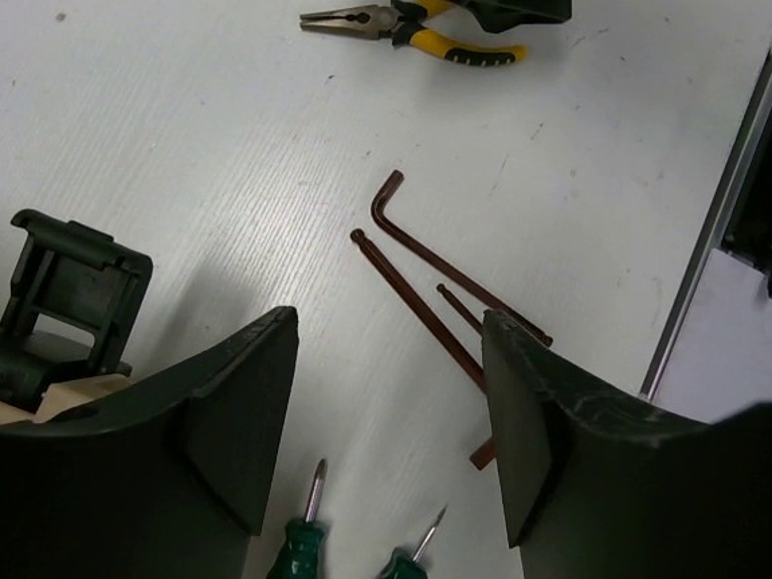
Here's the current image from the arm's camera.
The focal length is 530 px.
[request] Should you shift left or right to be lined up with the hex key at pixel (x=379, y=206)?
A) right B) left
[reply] B
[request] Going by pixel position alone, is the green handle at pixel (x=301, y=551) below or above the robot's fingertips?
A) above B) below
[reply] B
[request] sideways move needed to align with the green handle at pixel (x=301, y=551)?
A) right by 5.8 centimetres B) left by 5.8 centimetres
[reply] B
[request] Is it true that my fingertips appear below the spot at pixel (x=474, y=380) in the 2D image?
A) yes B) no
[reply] B
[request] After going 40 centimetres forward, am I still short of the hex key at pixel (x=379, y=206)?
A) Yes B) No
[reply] B
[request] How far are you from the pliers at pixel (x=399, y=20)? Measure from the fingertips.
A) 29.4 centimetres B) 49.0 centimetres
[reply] A
